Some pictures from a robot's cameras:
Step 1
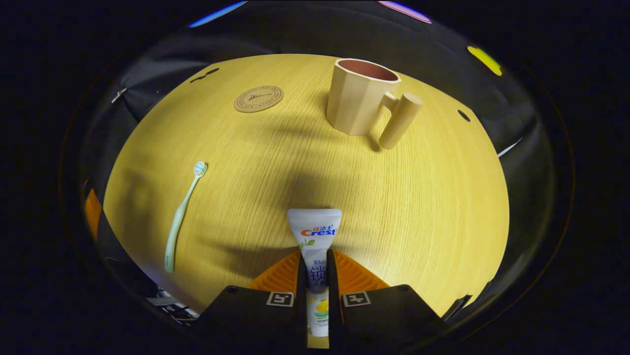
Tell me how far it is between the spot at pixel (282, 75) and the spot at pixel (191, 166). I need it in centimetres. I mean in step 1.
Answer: Roughly 28.9 centimetres.
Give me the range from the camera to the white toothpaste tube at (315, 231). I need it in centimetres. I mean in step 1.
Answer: Roughly 13.2 centimetres.
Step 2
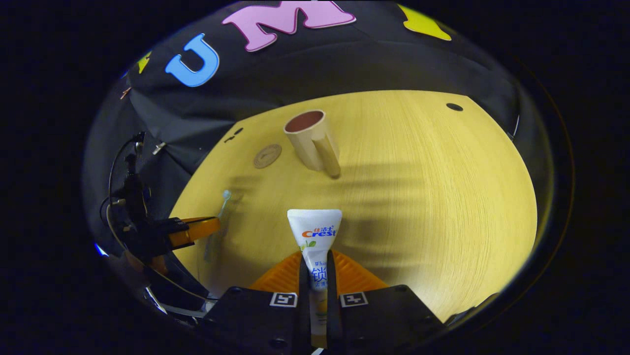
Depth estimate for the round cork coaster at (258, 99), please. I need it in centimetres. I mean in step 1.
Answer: The camera is 23.5 centimetres from the round cork coaster at (258, 99).
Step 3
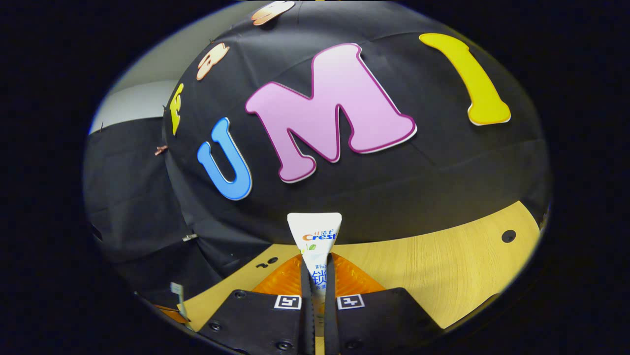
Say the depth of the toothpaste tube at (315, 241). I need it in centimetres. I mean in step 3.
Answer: 12.3 centimetres.
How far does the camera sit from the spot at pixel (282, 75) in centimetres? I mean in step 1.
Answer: It's about 27.9 centimetres away.
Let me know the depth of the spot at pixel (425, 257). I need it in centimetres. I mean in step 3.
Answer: Close to 27.6 centimetres.
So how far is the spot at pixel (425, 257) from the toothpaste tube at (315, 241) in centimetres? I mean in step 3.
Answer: Roughly 34.5 centimetres.
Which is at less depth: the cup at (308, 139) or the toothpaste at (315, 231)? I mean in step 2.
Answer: Should be the toothpaste.
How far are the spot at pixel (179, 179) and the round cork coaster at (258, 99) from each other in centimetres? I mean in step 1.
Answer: About 20.1 centimetres, straight-line.
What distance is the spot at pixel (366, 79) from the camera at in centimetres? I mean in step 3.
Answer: About 24.3 centimetres from the camera.
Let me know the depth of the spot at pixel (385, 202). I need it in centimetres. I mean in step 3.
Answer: Roughly 35.6 centimetres.
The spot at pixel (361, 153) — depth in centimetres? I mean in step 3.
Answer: About 32.5 centimetres.
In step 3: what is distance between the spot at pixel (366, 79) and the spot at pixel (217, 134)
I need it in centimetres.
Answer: Somewhere around 52.0 centimetres.
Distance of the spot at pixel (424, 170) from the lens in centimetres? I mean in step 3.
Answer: It's roughly 27.8 centimetres from the lens.
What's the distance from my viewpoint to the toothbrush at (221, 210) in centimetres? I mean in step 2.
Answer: It's about 34.1 centimetres away.
